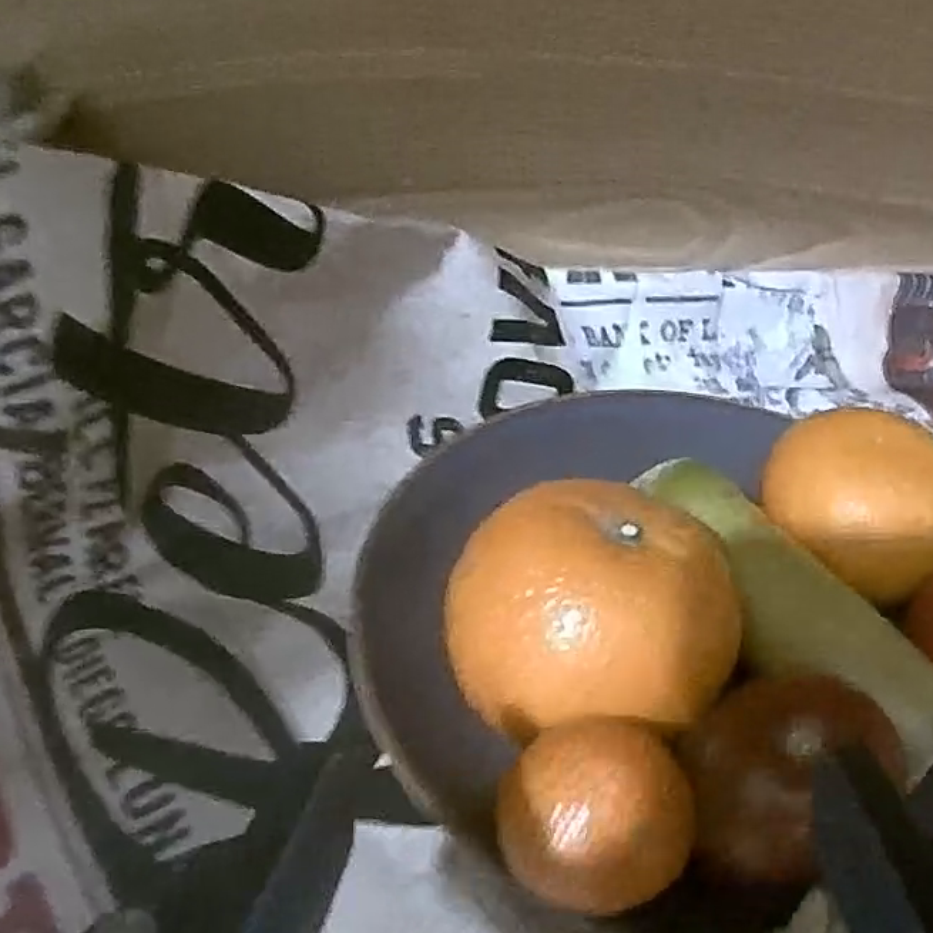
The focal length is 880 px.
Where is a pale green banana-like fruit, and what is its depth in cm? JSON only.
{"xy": [814, 613], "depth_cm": 20.6}
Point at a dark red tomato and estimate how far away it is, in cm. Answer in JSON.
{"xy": [778, 777], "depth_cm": 16.1}
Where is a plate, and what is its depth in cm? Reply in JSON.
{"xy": [429, 527], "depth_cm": 23.8}
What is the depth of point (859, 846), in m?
0.095
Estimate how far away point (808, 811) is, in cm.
15.8
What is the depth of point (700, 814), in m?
0.163
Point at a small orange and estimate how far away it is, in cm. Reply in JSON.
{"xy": [596, 812], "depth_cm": 14.8}
